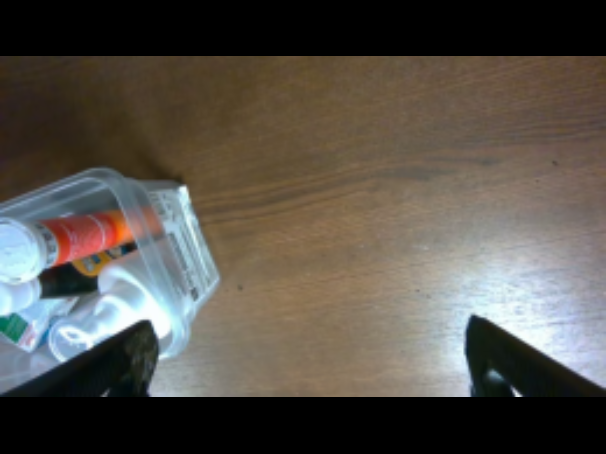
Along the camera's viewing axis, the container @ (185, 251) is twenty-five centimetres out.
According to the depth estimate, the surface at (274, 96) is twenty-six centimetres from the camera.
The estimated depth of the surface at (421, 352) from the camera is twenty-nine centimetres.
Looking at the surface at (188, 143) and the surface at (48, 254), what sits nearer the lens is the surface at (48, 254).
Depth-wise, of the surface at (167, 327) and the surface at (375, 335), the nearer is the surface at (167, 327).
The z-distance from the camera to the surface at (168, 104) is twenty-eight centimetres.
